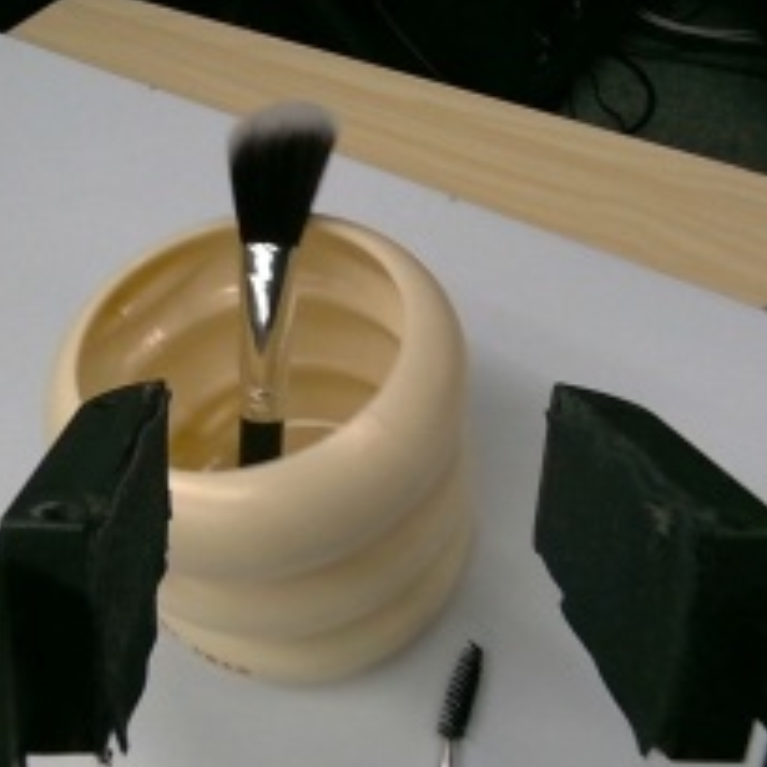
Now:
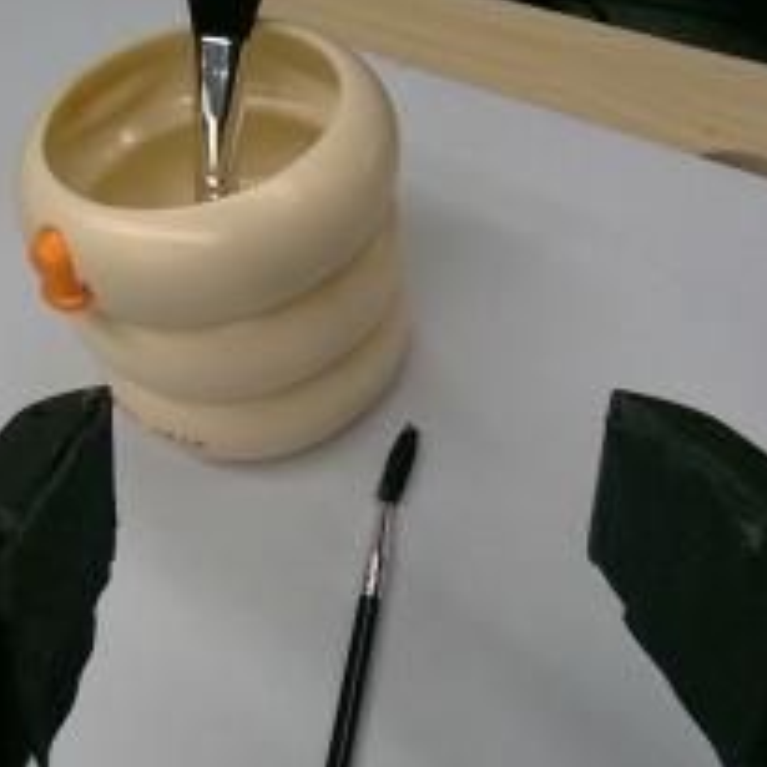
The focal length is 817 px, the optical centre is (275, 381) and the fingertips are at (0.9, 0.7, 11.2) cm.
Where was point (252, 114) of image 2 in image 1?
[305, 302]
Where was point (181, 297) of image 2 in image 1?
[238, 557]
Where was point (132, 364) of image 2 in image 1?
[183, 605]
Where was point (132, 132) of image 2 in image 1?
[172, 323]
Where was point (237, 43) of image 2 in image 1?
[286, 249]
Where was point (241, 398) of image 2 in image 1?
[296, 635]
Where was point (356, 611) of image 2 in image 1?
out of view
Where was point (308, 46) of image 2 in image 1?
[363, 250]
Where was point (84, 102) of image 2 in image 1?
[125, 299]
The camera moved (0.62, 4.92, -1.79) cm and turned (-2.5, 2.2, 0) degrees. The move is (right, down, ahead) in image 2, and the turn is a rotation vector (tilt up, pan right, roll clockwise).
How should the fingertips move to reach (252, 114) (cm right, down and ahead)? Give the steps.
Match in image 1: (305, 302)
Lens distortion: small
With the camera's turn undone = (305, 302) rotated by (2.5, -2.2, 0) degrees = (274, 266)
Parallax in y = 266 - 114 = 152 px
Pixels from centre = 266 - 381 = -115 px
Depth = (focal length * move down - pixels from centre * move ahead) / parallax = (817 * 4.92 - (-115) * (-1.79)) / 152 = (4019.64 - 205.85) / 152 = 3813.79 / 152 = 25.1 cm
Right of the camera = (x - centre x) * depth / focal length = (252 - 275) * 25.1 / 817 = -0.7 cm
Down from the camera = (y - centre y) * depth / focal length = (114 - 381) * 25.1 / 817 = -8.2 cm
Offset = (right, down, depth) - fingertips = (-0.7, -8.2, 25.1) - (0.9, 0.7, 11.2) = (-1.6, -8.9, 13.9) cm
Between the fingers? no
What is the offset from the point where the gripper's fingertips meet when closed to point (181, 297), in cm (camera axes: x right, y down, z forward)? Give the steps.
Match in image 1: (238, 557)
Lens distortion: small
With the camera's turn undone = (238, 557) rotated by (2.5, -2.2, 0) degrees = (207, 520)
Parallax in y = 520 - 297 = 223 px
Pixels from centre = 520 - 381 = 139 px
Depth = (focal length * move down - pixels from centre * move ahead) / parallax = (817 * 4.92 - 139 * (-1.79)) / 223 = (4019.64 - (-248.81)) / 223 = 4268.45 / 223 = 19.1 cm
Right of the camera = (x - centre x) * depth / focal length = (181 - 275) * 19.1 / 817 = -2.2 cm
Down from the camera = (y - centre y) * depth / focal length = (297 - 381) * 19.1 / 817 = -2.0 cm
Offset = (right, down, depth) - fingertips = (-2.2, -2.0, 19.1) - (0.9, 0.7, 11.2) = (-3.1, -2.7, 7.9) cm
Between the fingers? no
